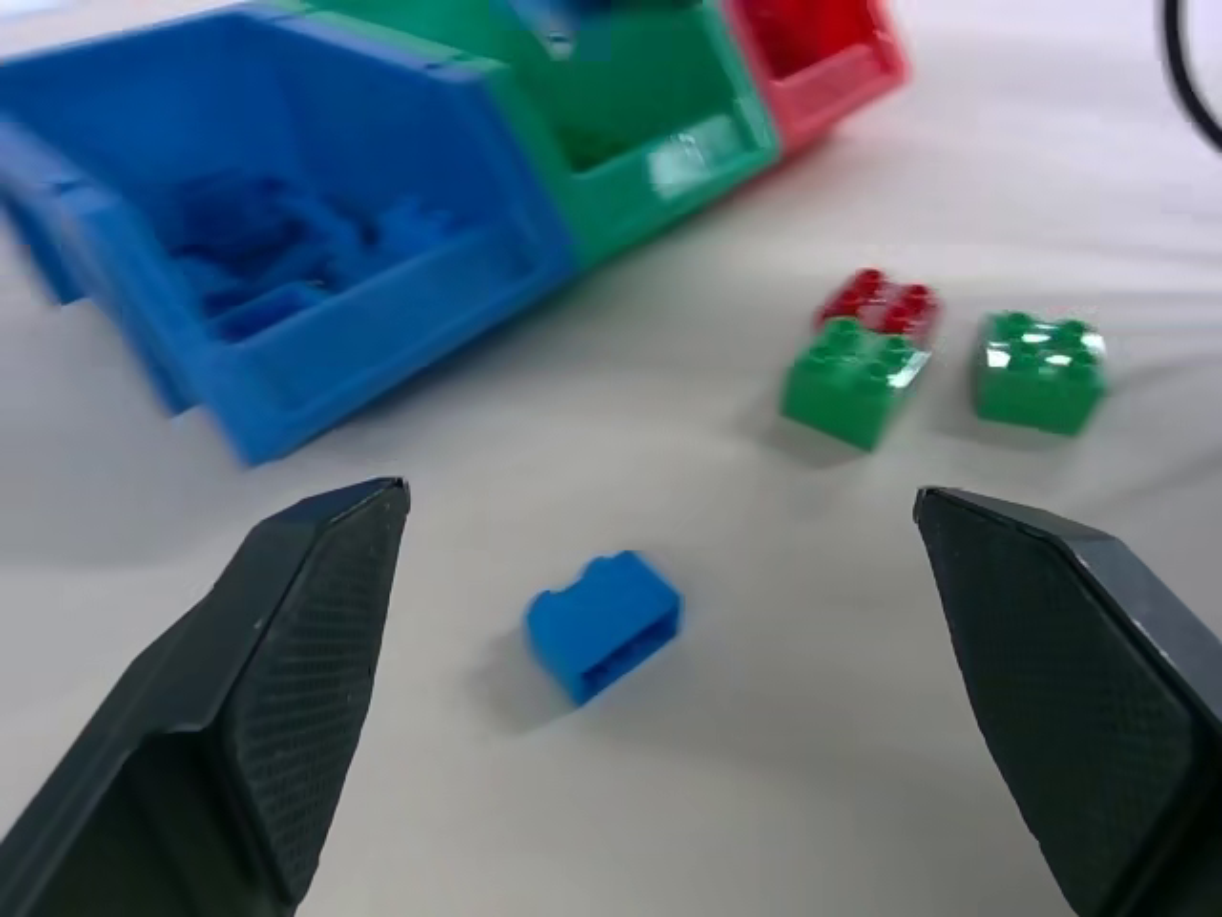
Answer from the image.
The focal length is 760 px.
Horizontal move in the image needed to bring the blue block at pixel column 592, row 631 to the green block at pixel column 846, row 386: right.
Along the image's vertical axis, the green block at pixel column 846, row 386 is displaced from the blue block at pixel column 592, row 631 in this direction: up.
